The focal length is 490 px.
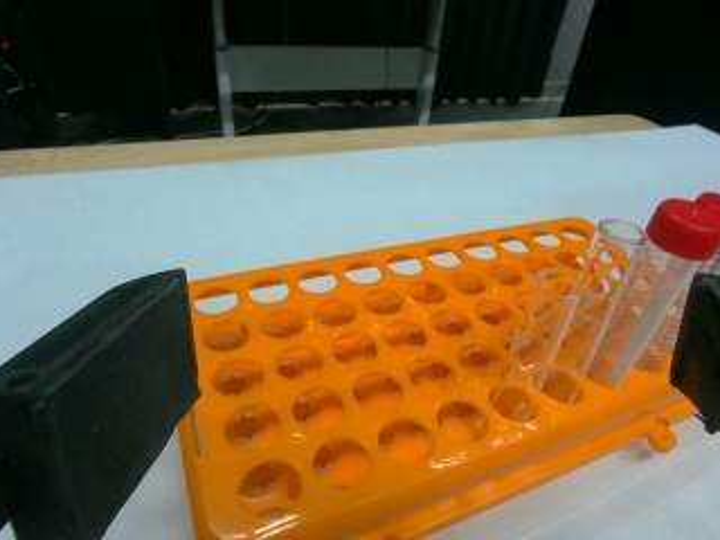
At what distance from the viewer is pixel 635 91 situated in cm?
129.5

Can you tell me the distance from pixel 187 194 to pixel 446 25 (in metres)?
2.15

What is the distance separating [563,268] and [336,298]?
0.12m

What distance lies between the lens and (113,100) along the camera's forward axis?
1654mm

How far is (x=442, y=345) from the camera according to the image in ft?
0.65

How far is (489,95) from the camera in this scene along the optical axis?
97.17 inches

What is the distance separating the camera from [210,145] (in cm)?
48.6

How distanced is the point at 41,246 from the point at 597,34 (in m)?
1.56

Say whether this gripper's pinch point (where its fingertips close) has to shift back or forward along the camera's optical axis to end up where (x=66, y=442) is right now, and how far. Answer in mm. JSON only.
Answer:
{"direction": "back", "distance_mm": 56}

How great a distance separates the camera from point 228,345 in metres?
0.20

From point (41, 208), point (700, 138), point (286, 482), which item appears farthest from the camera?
point (700, 138)

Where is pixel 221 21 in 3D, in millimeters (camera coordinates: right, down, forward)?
(-415, -750, 1492)

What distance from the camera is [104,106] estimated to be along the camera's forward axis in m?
1.70

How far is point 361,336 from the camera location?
20.1 cm

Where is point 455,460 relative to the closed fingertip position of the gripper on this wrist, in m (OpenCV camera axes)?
(0.015, 0.054, 0.045)

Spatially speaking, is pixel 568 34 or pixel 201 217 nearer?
pixel 201 217

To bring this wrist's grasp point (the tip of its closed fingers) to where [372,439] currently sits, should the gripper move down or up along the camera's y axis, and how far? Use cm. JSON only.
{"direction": "down", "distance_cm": 4.9}

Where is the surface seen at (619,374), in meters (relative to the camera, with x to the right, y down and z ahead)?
(0.099, 0.040, 0.181)

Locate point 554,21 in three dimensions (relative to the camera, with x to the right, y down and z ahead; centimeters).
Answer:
(96.1, -122.8, 234.8)

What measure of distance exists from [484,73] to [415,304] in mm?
2457

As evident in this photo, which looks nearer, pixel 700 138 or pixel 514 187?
pixel 514 187

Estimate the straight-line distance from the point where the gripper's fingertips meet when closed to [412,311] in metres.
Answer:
0.10

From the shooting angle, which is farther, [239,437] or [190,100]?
[190,100]

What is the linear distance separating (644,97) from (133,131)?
158.5cm

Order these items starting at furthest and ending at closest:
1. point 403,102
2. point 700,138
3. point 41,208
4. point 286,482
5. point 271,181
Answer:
point 403,102 → point 700,138 → point 271,181 → point 41,208 → point 286,482

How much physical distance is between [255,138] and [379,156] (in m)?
0.13

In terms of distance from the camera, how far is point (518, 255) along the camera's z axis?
256 mm
